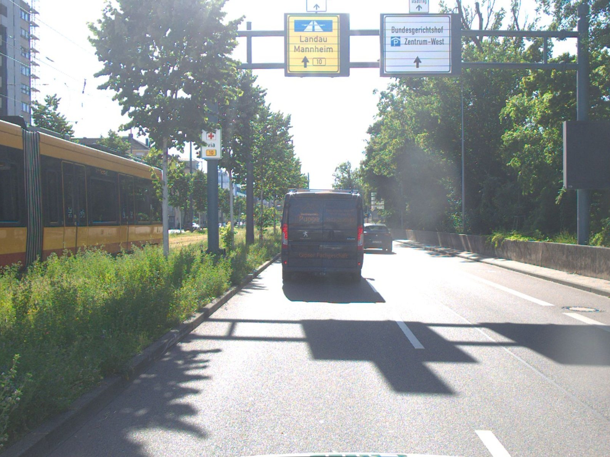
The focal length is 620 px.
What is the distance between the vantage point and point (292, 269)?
14413 mm

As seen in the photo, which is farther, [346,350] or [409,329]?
[409,329]

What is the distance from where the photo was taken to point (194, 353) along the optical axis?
716 cm

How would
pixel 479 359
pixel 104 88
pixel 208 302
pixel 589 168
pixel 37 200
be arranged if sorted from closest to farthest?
1. pixel 479 359
2. pixel 208 302
3. pixel 104 88
4. pixel 37 200
5. pixel 589 168

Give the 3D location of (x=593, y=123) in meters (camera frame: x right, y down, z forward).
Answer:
(8.42, -2.92, 17.66)

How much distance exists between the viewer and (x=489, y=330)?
8.64 m

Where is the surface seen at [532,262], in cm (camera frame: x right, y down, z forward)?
(784, 110, 2093)

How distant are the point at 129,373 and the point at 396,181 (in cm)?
5878

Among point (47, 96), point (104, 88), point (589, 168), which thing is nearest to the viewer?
point (104, 88)

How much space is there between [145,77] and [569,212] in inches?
712

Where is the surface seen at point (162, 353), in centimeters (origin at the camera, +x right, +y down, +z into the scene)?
(-155, 130, 680)

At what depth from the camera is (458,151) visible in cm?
3596

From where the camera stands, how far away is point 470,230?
34130mm

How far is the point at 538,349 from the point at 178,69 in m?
8.66

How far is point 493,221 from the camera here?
31729 mm

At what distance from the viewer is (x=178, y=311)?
8553 mm

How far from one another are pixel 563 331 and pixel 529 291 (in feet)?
16.2

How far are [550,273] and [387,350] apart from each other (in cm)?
1118

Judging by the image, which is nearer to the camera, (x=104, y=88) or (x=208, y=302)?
(x=208, y=302)

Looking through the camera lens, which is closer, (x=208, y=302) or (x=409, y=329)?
(x=409, y=329)

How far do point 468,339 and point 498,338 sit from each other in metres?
0.50

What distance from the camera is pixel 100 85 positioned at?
12928mm

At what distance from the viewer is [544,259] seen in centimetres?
1997
